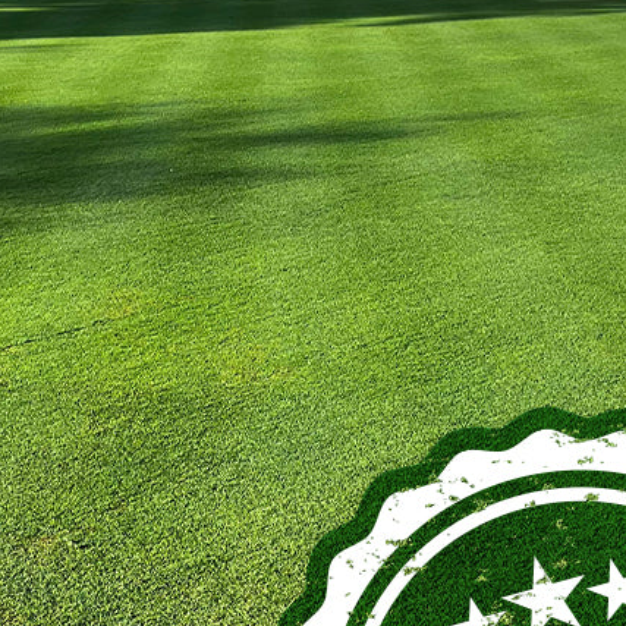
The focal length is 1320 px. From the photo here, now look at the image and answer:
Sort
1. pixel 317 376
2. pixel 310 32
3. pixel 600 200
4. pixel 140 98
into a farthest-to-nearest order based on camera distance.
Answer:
pixel 310 32 > pixel 140 98 > pixel 600 200 > pixel 317 376

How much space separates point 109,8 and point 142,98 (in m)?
7.28

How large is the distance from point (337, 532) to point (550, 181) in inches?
155

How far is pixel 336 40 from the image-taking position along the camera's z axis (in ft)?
41.4

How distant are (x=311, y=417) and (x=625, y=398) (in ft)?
3.12

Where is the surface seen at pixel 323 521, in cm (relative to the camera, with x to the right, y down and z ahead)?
(2, 52, 325)

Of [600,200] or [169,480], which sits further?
[600,200]

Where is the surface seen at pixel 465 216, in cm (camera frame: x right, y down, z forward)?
(69, -44, 605)

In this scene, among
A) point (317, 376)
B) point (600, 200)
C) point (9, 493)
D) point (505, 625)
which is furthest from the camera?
point (600, 200)

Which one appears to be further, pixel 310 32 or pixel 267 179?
pixel 310 32

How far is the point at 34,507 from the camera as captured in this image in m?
3.30

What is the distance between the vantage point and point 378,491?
3.41 metres

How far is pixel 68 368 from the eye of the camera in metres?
4.20

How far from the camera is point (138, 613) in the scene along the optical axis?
2.86 metres

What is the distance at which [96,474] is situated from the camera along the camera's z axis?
348 cm

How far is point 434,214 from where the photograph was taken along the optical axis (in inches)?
239

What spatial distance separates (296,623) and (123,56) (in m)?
8.80

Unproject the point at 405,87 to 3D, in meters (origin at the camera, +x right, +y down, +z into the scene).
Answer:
(0.67, -1.64, 9.70)

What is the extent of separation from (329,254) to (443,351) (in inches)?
46.3

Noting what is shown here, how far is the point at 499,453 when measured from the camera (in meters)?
3.62

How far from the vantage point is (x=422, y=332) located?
4.58 metres

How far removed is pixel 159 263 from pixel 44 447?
5.71ft

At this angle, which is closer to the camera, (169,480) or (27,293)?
(169,480)
